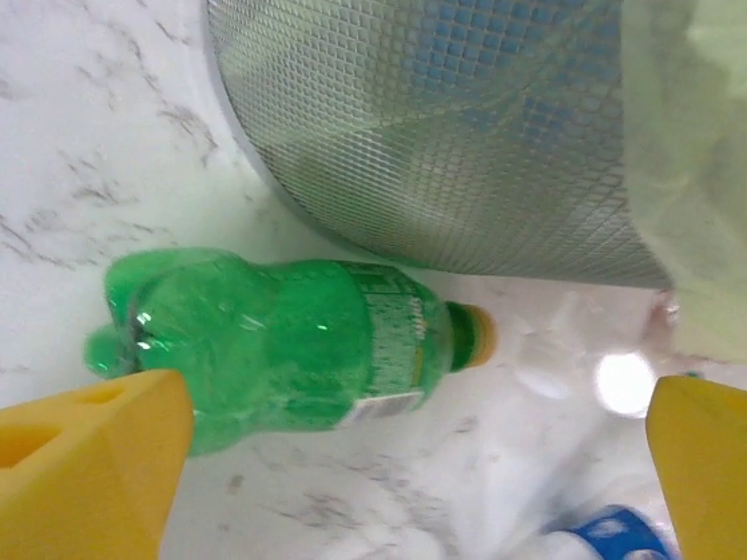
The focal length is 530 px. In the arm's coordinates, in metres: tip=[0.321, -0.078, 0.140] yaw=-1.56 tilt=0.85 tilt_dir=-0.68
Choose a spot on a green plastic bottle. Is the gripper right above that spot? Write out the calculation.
Green plastic bottle: at (316, 345)
Going straight down, the gripper lands at: (280, 357)
Error right in the picture ≈ 0.010 m
Error up in the picture ≈ 0.004 m
Picture right, in the arm's axes = (cos(yaw), sin(yaw)) = (cos(-1.56), sin(-1.56)) = (0.011, -1.000)
Picture up, in the arm's axes = (-sin(yaw), cos(yaw)) = (1.000, 0.011)
Move = error right · picture right + error up · picture up = 0.010 · (0.011, -1.000) + 0.004 · (1.000, 0.011) = (0.004, -0.010) m
Goal = tip + move = (0.321, -0.078) + (0.004, -0.010) = (0.325, -0.088) m
Distance to move = √(0.004² + (-0.010)²) = 0.011 m
Lined up (within 0.02 m)? 0.011 < 0.02, so yes
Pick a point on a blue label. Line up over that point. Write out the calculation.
Blue label: at (616, 532)
Going straight down, the gripper lands at: (280, 357)
Error right in the picture ≈ 0.190 m
Error up in the picture ≈ -0.102 m
Picture right, in the arm's axes = (cos(yaw), sin(yaw)) = (cos(-1.56), sin(-1.56)) = (0.011, -1.000)
Picture up, in the arm's axes = (-sin(yaw), cos(yaw)) = (1.000, 0.011)
Move = error right · picture right + error up · picture up = 0.190 · (0.011, -1.000) + (-0.102) · (1.000, 0.011) = (-0.100, -0.191) m
Goal = tip + move = (0.321, -0.078) + (-0.100, -0.191) = (0.221, -0.269) m
Distance to move = √((-0.100)² + (-0.191)²) = 0.216 m
Lined up before moving (within 0.02 m)? 0.216 ≥ 0.02, so no
